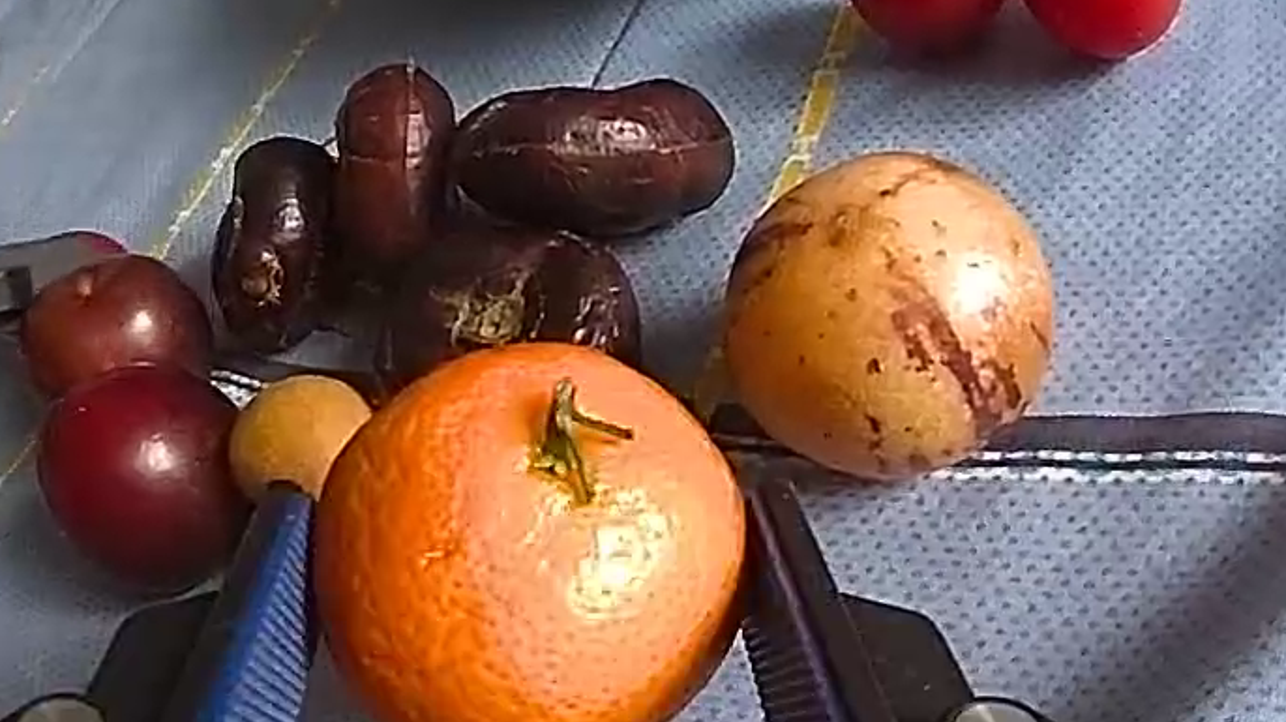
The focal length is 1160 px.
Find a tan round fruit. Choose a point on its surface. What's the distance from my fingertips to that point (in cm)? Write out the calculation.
Where the fingertips would meet: pixel (545, 538), depth ≈ 12.9 cm
Tan round fruit: pixel (889, 315), depth ≈ 13.0 cm
Ahead = object depth − fingertip depth = 13.0 − 12.9 = 0.1 cm
Right of the fingertips ≈ 4.0 cm
Down from the fingertips ≈ -2.5 cm
Straight-line distance = √(ahead² + right² + down²) = √(0.1² + 4.0² + (-2.5)²) = 4.7 cm
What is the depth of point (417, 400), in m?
0.112
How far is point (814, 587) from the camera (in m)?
0.096
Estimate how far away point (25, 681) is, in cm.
19.0
